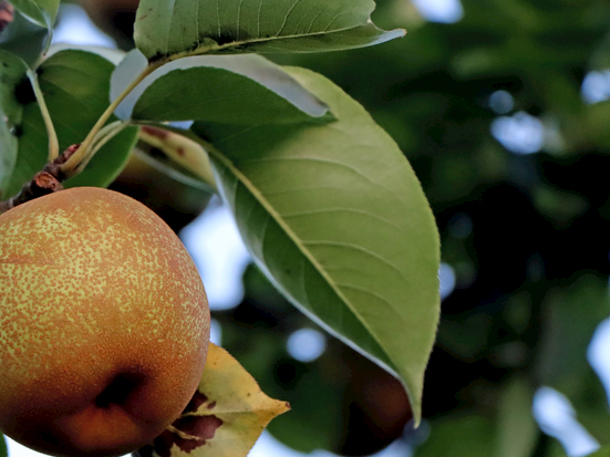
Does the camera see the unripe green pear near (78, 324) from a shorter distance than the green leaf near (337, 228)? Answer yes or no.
Yes
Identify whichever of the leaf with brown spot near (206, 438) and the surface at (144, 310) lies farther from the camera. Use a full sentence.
Of the leaf with brown spot near (206, 438) and the surface at (144, 310), the more remote from the camera is the leaf with brown spot near (206, 438).
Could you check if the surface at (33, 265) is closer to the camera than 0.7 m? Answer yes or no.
Yes
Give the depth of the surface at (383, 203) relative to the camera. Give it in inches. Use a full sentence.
From the viewpoint of this photo, the surface at (383, 203) is 18.2 in away.
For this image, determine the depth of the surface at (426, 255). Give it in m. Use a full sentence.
The distance between the lens and the surface at (426, 255) is 0.455 m.
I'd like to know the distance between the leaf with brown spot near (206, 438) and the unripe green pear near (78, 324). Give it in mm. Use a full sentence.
Measured in 3D, the distance from the leaf with brown spot near (206, 438) to the unripe green pear near (78, 324) is 82 mm.
